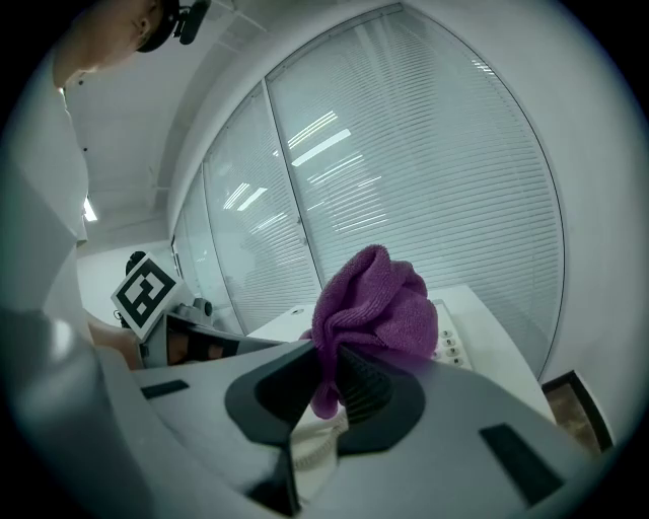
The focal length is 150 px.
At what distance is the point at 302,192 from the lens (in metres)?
0.722

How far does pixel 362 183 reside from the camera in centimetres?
57.6

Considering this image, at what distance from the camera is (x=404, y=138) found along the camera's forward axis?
1.479ft

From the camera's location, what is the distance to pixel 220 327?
1.763m

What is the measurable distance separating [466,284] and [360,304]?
609 mm

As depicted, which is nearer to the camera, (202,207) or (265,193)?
(265,193)

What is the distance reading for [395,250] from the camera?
1.864ft

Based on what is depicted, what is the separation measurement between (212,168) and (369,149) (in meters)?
1.503

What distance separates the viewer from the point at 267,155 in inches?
30.64

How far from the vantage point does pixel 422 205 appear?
484 mm

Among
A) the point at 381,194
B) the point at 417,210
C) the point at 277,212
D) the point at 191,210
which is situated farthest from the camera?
the point at 191,210

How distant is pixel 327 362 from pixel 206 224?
184.4 cm

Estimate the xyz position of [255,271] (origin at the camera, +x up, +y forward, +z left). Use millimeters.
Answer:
(-66, 1034, 503)

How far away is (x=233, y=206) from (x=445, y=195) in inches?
50.88

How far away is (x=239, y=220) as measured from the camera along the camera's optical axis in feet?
3.354

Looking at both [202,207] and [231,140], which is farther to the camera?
[202,207]

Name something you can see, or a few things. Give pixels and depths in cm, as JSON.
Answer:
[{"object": "bunched purple cloth", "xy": [375, 305], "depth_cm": 8.5}]

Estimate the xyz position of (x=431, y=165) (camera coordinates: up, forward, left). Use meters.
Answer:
(0.347, 0.432, -0.382)
